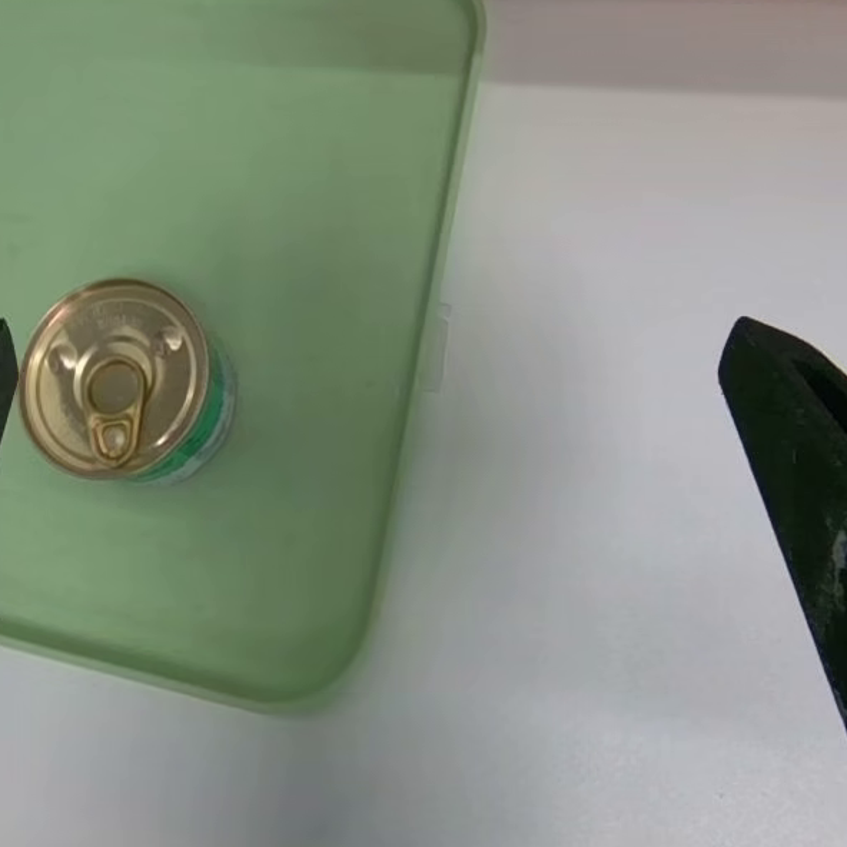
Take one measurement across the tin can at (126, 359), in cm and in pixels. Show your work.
Real size ≈ 6.5 cm
Endpoints: (126, 279), (126, 478)
Apparent size = 478 − 279 = 199 px
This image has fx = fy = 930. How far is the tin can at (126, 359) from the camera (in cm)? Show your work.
Distance from the camera = focal length × real size ÷ apparent size = 930 × 6.5 ÷ 199 = 30.4 cm
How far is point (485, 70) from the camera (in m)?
0.34
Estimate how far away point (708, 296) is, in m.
0.30
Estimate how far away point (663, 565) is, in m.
0.28
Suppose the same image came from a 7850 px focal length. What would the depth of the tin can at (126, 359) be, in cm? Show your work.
Distance from the camera = focal length × real size ÷ apparent size = 7850 × 6.5 ÷ 199 = 256.4 cm
